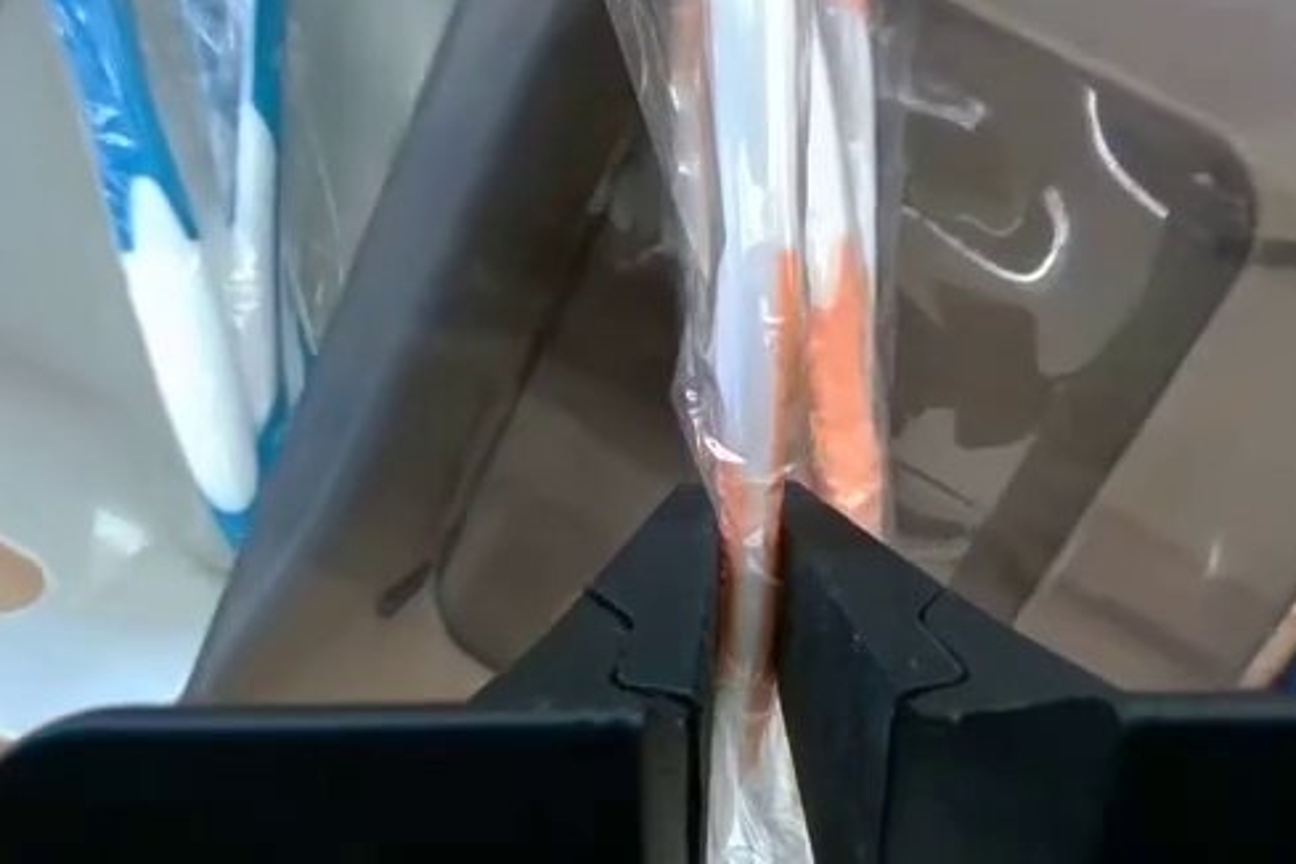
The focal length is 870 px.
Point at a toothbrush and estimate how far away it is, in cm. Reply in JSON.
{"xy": [157, 239], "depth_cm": 14.9}
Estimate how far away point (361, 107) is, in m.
0.180
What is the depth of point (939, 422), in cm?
18.0
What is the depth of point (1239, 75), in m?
0.161
